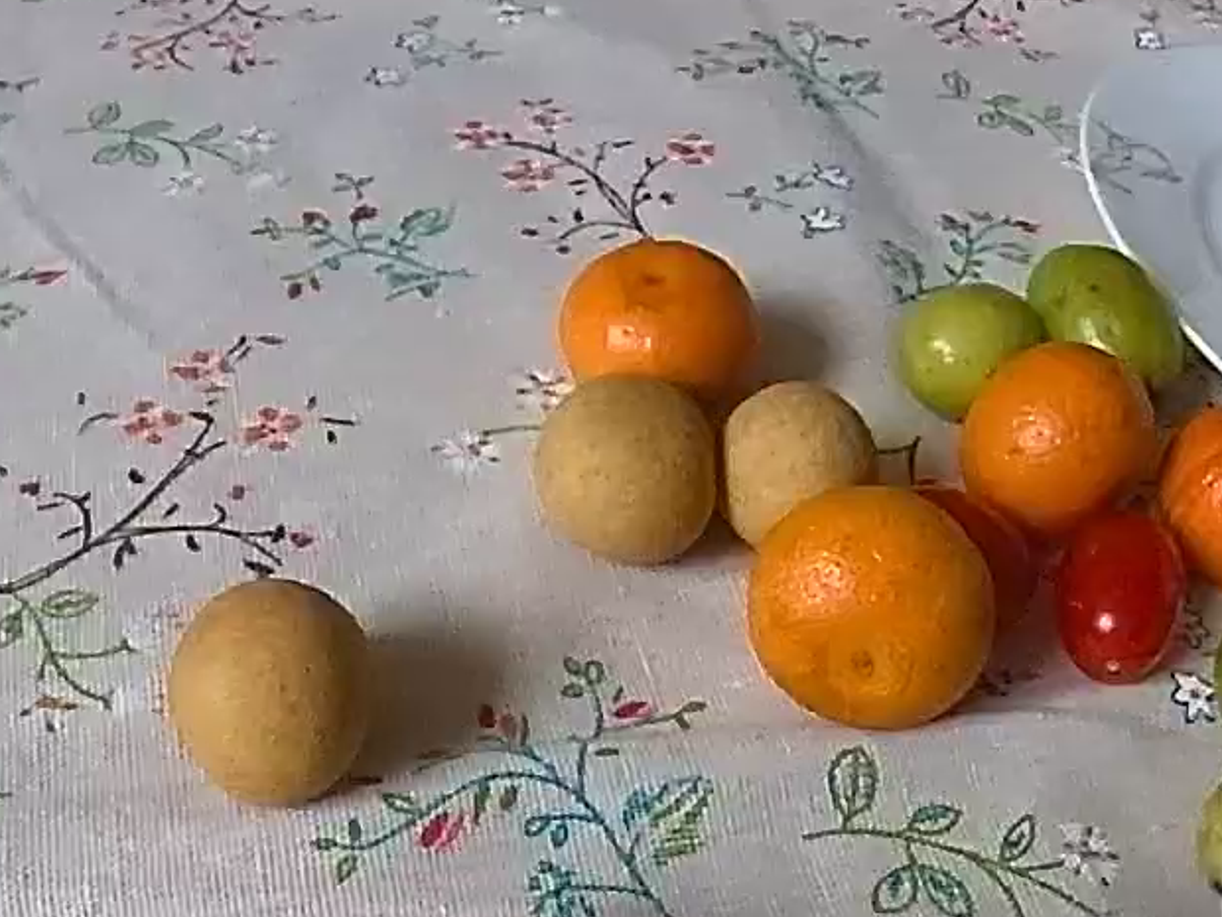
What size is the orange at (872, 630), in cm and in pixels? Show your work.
Physical span ≈ 3.3 cm
Opposite edges: (872, 486), (872, 728)
Span in the image = 728 - 486 = 242 px
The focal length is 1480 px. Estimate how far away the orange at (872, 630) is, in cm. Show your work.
Distance = focal length * physical span / span in the image = 1480 * 3.3 / 242 = 20.2 cm
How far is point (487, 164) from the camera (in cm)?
29.2
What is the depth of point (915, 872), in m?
0.19
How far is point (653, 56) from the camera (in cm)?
32.0
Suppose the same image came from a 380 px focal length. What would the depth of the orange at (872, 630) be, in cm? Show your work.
Distance = focal length * physical span / span in the image = 380 * 3.3 / 242 = 5.2 cm
